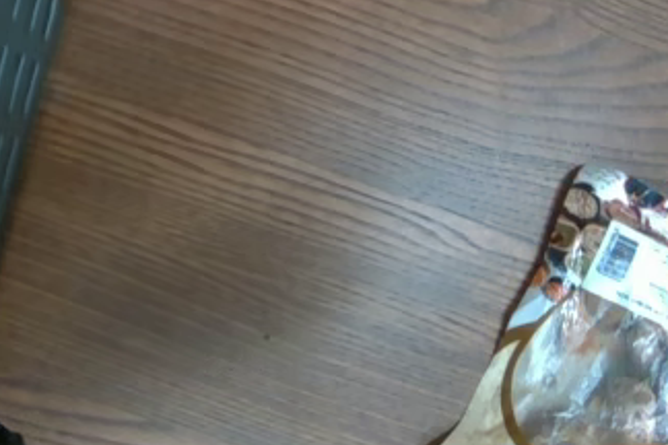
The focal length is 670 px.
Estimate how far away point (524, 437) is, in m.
0.349
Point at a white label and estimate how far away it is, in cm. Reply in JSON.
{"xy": [640, 272], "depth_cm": 34.7}
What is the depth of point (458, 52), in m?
0.367
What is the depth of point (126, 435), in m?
0.370
